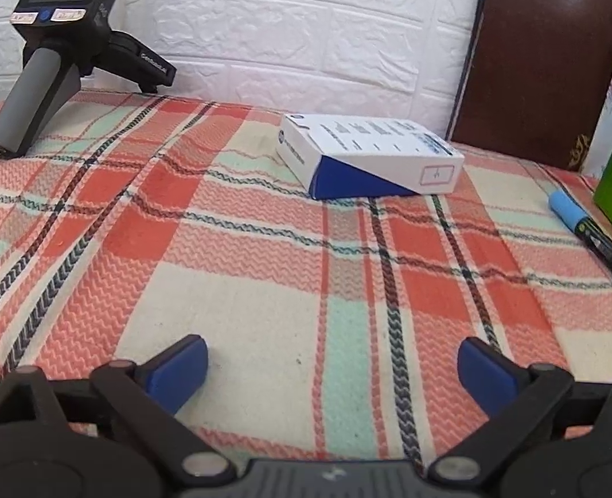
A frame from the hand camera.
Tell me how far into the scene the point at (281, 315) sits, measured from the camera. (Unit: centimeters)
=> 17.6 cm.
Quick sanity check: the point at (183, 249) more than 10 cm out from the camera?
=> Yes.
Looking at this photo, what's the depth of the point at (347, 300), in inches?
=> 7.5 in.
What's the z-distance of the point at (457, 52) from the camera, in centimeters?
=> 38.7 cm.
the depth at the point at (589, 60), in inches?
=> 13.9 in.
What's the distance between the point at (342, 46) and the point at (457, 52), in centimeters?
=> 11.9 cm.
